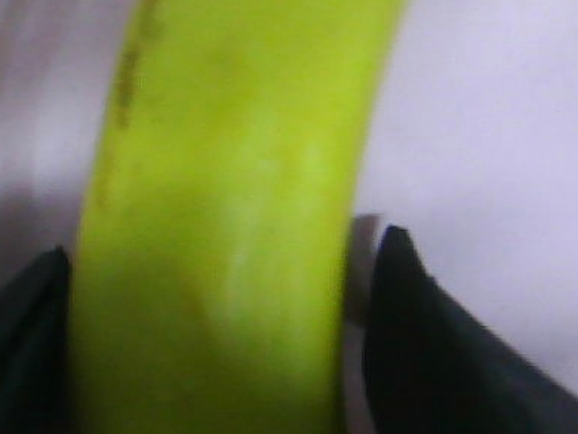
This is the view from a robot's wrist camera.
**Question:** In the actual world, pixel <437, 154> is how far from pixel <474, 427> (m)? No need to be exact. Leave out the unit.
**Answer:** 0.06

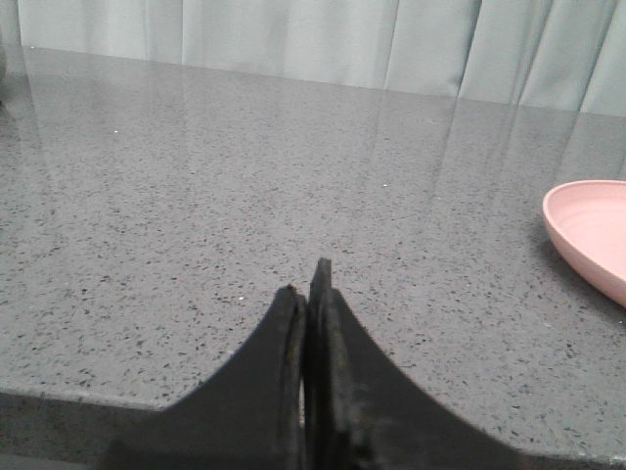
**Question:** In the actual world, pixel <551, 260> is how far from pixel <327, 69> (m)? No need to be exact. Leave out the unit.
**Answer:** 0.53

